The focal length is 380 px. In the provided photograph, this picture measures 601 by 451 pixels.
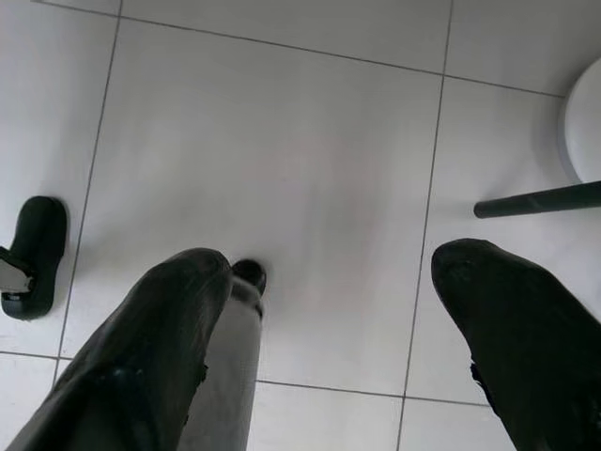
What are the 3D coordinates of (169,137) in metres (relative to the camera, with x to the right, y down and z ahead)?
(-0.218, -0.136, 0.627)

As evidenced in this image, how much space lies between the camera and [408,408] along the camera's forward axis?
0.635 metres

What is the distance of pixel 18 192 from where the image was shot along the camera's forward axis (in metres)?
0.601

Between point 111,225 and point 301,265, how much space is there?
31.4cm

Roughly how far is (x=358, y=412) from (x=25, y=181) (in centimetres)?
65.9

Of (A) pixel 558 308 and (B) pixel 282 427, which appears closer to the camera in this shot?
(A) pixel 558 308

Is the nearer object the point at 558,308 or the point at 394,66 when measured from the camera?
the point at 558,308

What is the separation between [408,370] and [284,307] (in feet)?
0.782

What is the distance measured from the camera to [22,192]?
602 millimetres

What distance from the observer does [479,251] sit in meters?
0.087

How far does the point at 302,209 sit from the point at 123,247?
0.971ft

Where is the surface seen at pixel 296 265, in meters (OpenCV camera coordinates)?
(-0.007, 0.075, 0.626)

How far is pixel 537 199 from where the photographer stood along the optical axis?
524 millimetres

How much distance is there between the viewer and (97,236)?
1.979ft

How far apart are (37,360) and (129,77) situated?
47.5cm

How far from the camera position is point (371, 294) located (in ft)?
2.084

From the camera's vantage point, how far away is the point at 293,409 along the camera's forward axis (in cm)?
61.6

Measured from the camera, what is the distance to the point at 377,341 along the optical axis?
2.074 ft

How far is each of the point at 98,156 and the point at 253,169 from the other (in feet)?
0.828

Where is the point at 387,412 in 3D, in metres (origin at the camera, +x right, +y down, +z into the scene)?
(0.145, 0.324, 0.631)
